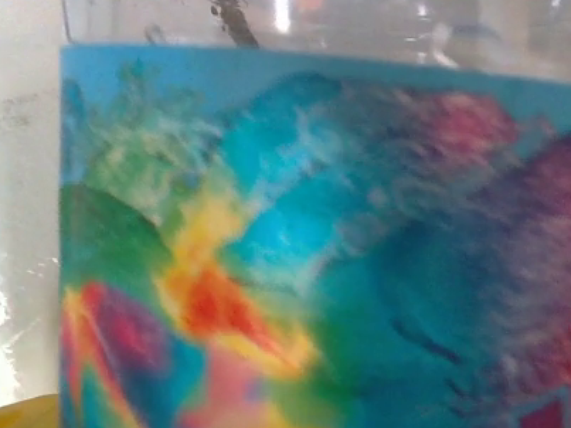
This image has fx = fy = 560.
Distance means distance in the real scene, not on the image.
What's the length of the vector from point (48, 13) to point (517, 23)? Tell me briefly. That's roughly 8.9 cm.
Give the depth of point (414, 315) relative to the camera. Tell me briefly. Depth: 6.3 cm.
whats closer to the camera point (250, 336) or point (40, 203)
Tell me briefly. I'd say point (250, 336).
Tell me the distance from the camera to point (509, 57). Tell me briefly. Somewhere near 10.9 cm.
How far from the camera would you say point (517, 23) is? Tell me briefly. About 10.9 cm from the camera.
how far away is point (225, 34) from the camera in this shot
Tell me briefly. Around 10.6 cm.
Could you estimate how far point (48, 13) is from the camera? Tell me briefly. 10.5 cm.
